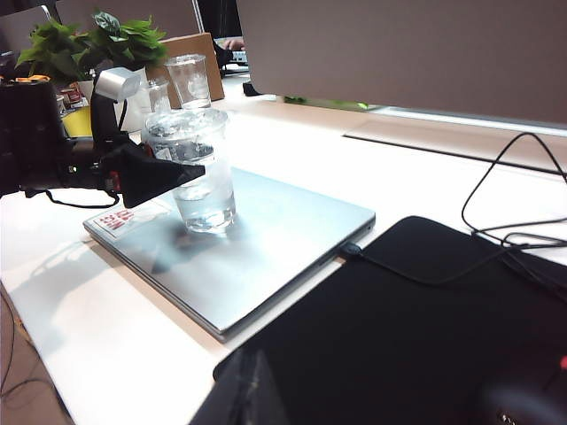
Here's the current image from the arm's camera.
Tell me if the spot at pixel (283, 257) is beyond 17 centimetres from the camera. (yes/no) yes
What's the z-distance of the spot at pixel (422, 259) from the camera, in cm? roughly 39.3 centimetres
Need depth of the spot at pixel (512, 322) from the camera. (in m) roughly 0.313 metres
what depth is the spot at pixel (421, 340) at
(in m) roughly 0.310 metres
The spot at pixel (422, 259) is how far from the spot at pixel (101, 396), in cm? roughly 30.1 centimetres
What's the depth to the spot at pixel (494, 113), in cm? roughly 65.8 centimetres
